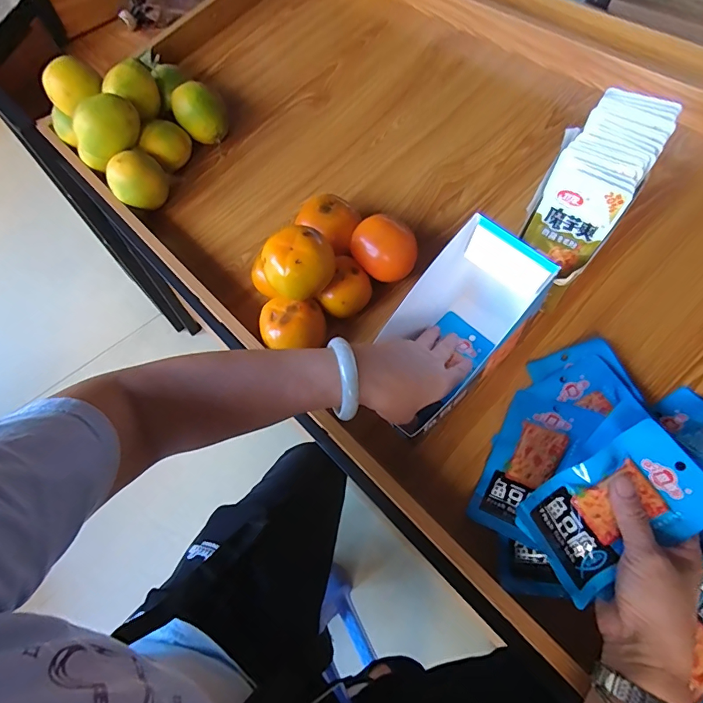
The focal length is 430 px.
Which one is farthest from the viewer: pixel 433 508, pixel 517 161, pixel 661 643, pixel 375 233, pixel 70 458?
pixel 517 161

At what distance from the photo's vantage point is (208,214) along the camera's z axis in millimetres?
659

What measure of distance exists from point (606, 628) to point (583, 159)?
412 millimetres

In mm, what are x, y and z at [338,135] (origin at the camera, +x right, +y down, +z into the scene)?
(-22, -340, 675)

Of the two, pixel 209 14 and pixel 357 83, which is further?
pixel 209 14

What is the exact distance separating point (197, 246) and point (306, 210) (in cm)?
18.7

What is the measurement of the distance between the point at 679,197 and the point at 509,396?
1.110ft

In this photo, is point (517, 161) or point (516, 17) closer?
point (517, 161)

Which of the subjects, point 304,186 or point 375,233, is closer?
point 375,233

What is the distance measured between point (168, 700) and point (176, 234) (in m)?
0.589

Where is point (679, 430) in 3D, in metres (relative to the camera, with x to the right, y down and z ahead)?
(0.320, 0.077, 0.425)

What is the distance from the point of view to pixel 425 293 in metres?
0.450

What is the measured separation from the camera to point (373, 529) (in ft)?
3.265

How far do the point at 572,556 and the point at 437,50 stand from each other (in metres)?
0.756

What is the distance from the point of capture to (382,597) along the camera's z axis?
3.148 ft

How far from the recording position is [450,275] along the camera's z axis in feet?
1.515

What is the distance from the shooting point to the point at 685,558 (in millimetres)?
327

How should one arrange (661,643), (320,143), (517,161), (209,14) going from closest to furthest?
(661,643)
(517,161)
(320,143)
(209,14)

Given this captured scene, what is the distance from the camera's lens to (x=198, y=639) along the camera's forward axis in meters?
0.429

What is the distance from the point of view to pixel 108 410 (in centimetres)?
31.3

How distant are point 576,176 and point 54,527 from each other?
20.02 inches

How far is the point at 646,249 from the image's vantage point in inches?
20.48

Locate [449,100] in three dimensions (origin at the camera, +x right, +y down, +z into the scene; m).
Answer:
(0.151, -0.389, 0.669)
